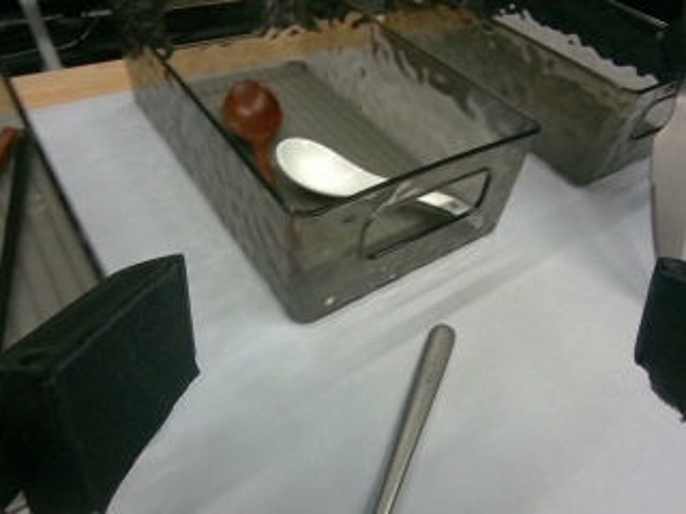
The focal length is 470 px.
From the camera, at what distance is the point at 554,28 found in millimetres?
450

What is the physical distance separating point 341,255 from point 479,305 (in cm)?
9.0

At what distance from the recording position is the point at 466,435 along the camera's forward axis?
203 mm

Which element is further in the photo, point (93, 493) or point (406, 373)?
point (406, 373)

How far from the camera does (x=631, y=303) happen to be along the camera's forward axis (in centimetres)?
26.3

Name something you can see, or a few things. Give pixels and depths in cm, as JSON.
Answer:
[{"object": "fork", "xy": [410, 418], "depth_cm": 20.4}]

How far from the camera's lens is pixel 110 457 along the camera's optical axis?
0.066 metres

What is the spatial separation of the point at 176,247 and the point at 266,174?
7.7 centimetres

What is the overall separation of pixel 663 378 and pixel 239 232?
0.710 feet

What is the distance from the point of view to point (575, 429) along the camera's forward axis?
0.683 feet

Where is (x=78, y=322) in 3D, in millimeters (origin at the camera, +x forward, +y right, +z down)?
(66, -36, 9)

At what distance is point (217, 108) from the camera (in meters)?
0.370

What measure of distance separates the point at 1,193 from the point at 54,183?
13.3cm

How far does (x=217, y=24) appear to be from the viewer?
1.241 ft

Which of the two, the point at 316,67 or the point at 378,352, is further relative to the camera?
the point at 316,67

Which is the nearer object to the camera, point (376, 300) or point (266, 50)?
point (376, 300)

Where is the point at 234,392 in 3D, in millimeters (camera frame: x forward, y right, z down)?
(211, -48, 61)

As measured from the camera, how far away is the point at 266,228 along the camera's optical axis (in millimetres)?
216
